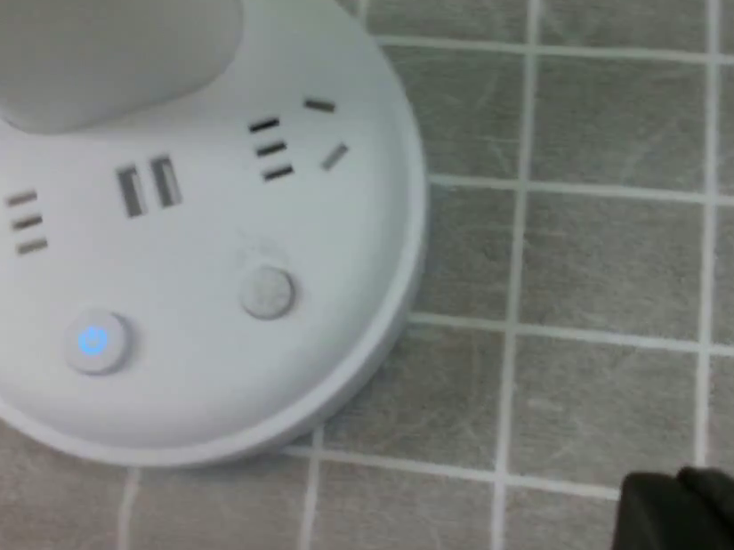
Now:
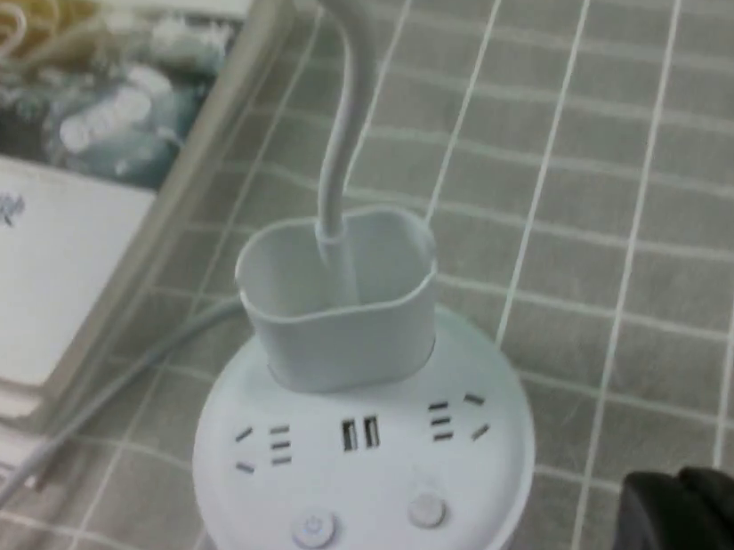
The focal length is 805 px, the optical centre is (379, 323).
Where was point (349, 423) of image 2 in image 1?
[128, 172]
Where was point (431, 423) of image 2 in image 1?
[256, 153]
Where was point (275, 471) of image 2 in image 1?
[25, 263]
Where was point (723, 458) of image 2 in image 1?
[721, 118]
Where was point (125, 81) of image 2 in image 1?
out of view
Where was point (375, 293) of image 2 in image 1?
out of view
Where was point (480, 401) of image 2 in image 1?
[330, 108]
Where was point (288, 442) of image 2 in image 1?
[38, 216]
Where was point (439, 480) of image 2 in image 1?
[277, 237]
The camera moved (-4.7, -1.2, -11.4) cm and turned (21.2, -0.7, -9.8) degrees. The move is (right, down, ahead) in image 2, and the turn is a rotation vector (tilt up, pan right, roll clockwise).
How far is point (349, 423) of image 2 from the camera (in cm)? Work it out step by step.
Match in image 1: (128, 172)
Lens distortion: small
With the camera's turn undone = (128, 172) rotated by (-21.2, 0.7, 9.8) degrees = (145, 432)
Shift in x = 145 - 349 = -204 px
Pixels from centre = 145 - 379 = -234 px
Depth = (focal length * move right - pixels from centre * move ahead) / shift = (805 * (-4.7) - (-234) * (-11.4)) / (-204) = (-3783.5 - 2667.6) / (-204) = -6451.1 / (-204) = 31.6 cm
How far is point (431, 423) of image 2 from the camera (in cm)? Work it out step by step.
Match in image 1: (256, 153)
Lens distortion: small
With the camera's turn undone = (256, 153) rotated by (-21.2, 0.7, 9.8) degrees = (272, 436)
Shift in x = 272 - 431 = -159 px
Pixels from centre = 272 - 379 = -107 px
Depth = (focal length * move right - pixels from centre * move ahead) / shift = (805 * (-4.7) - (-107) * (-11.4)) / (-159) = (-3783.5 - 1219.8) / (-159) = -5003.3 / (-159) = 31.5 cm
